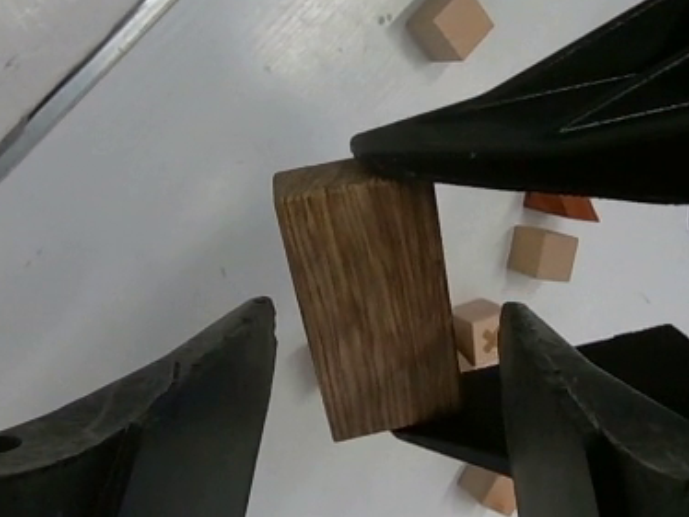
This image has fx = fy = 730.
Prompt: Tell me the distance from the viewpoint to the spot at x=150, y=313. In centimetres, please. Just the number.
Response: 38

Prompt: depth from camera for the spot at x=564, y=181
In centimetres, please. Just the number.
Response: 11

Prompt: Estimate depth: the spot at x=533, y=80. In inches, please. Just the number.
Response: 5

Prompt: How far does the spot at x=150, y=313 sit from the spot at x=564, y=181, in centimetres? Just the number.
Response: 30

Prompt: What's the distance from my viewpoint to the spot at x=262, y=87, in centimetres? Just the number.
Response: 38

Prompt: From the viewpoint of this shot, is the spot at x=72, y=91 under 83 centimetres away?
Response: yes

